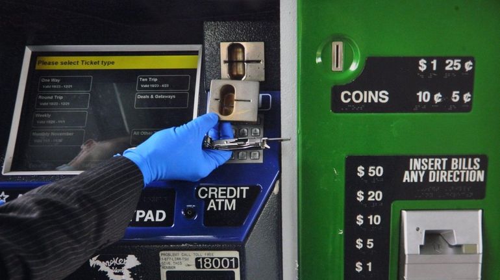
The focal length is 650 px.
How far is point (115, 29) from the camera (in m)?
1.182
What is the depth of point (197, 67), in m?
1.181
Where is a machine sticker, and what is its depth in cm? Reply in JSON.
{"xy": [409, 86], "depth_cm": 104.2}
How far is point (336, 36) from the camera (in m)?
1.043
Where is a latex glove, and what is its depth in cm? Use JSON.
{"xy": [182, 151], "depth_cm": 107.6}
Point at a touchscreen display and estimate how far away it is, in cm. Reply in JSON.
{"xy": [97, 104], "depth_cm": 118.4}
